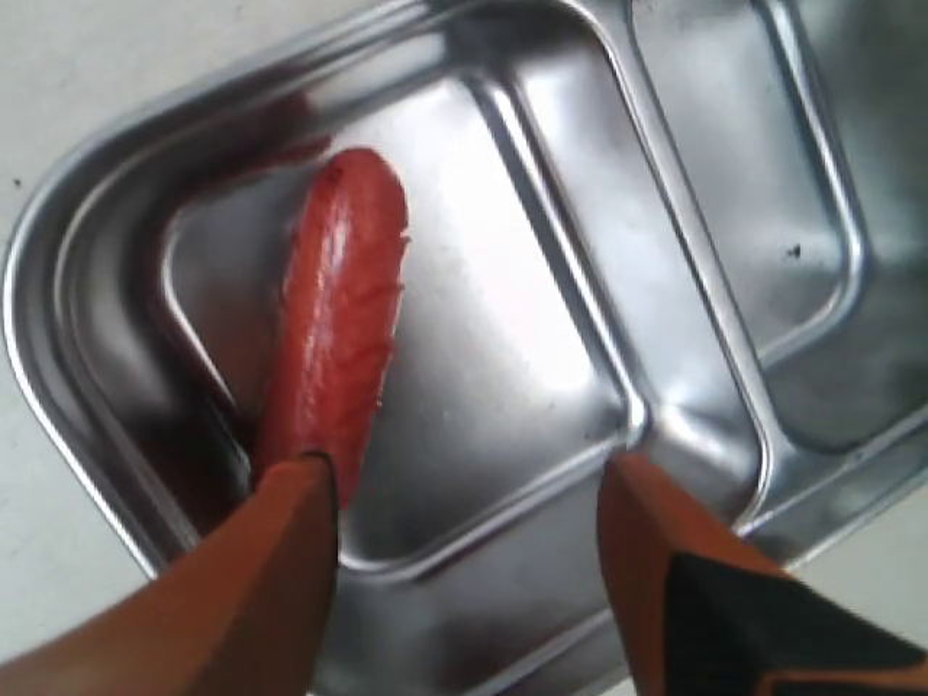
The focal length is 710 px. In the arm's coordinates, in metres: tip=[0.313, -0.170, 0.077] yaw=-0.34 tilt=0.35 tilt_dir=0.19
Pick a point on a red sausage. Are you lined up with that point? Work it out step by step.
Red sausage: pixel (342, 286)
Where the gripper would land: (379, 379)
Error right in the picture ≈ -0.013 m
Error up in the picture ≈ 0.030 m
Picture right, in the arm's axes = (cos(yaw), sin(yaw)) = (cos(-0.34), sin(-0.34)) = (0.943, -0.333)
Picture up, in the arm's axes = (-sin(yaw), cos(yaw)) = (0.333, 0.943)
Move = error right × picture right + error up × picture up = -0.013 × (0.943, -0.333) + 0.030 × (0.333, 0.943) = (-0.002, 0.033) m
New position = tip + move = (0.313, -0.170) + (-0.002, 0.033) = (0.311, -0.137) m
Length of the move = √((-0.002)² + 0.033²) = 0.033 m
Lined up (within 0.02 m)? 0.033 ≥ 0.02, so no
